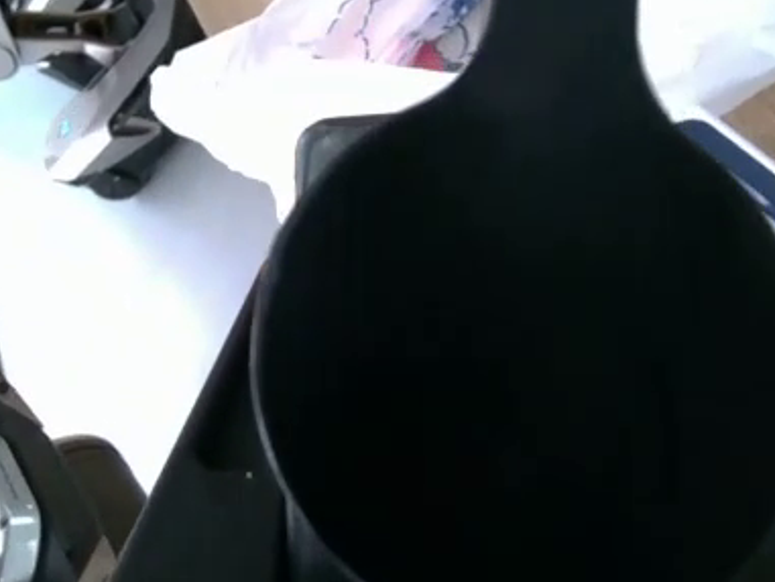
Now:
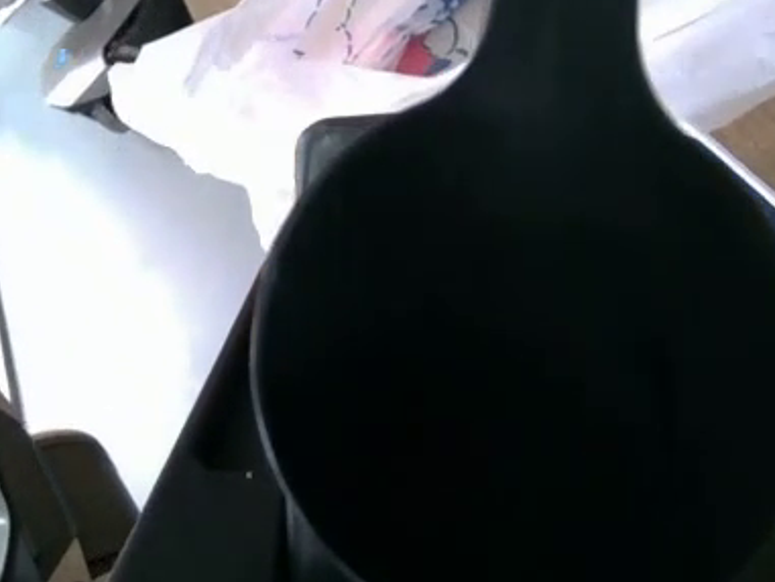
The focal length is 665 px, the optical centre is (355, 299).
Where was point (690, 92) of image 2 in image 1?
[696, 81]
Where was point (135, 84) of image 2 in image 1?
[170, 88]
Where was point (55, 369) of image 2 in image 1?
[50, 388]
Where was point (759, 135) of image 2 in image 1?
[757, 121]
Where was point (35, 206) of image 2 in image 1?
[26, 226]
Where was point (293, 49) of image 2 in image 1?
[313, 55]
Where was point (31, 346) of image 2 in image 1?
[24, 366]
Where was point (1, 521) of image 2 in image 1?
[30, 521]
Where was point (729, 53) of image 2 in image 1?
[732, 44]
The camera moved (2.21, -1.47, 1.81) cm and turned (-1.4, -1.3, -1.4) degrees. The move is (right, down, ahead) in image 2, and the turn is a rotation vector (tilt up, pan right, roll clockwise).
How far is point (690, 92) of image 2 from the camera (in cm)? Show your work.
Same point in image 1: (696, 81)
Lens distortion: small
Without the rotation = (696, 81) rotated by (1.4, 1.3, 1.4) degrees = (724, 69)
Disparity in x = 724 - 690 = 34 px
Pixels from centre = 724 - 355 = 369 px
Depth = (focal length * move right - pixels from centre * move ahead) / disparity = (665 * 2.21 - 369 * 1.81) / 34 = (1469.65 - 667.89) / 34 = 801.76 / 34 = 23.6 cm
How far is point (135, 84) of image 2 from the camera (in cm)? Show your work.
Same point in image 1: (170, 88)
Lens distortion: small
Without the rotation = (170, 88) rotated by (1.4, 1.3, 1.4) degrees = (190, 67)
Disparity in x = 190 - 135 = 55 px
Pixels from centre = 190 - 355 = -165 px
Depth = (focal length * move right - pixels from centre * move ahead) / disparity = (665 * 2.21 - (-165) * 1.81) / 55 = (1469.65 - (-298.65)) / 55 = 1768.3 / 55 = 32.2 cm
